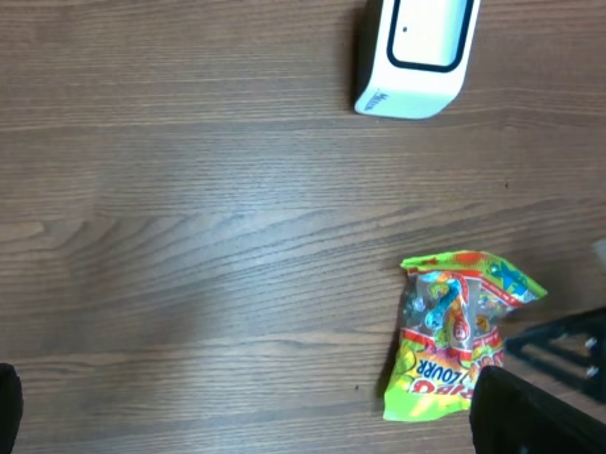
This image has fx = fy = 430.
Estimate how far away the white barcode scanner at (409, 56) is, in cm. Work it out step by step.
True size ≈ 9.7 cm
Edge pixels: (359, 52), (466, 61)
Size in the image = √((466 - 359)² + (61 - 52)²) = 107 px
Distance from the camera = focal length × true size / size in the image = 430 × 9.7 / 107 = 39.0 cm
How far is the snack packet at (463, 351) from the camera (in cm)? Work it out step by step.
True size ≈ 15.9 cm
Edge pixels: (456, 410), (476, 251)
Size in the image = √((476 - 456)² + (410 - 251)²) = 160 px
Distance from the camera = focal length × true size / size in the image = 430 × 15.9 / 160 = 42.7 cm
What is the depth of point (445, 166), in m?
0.451
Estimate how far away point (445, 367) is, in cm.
41.0
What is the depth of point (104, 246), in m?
0.403
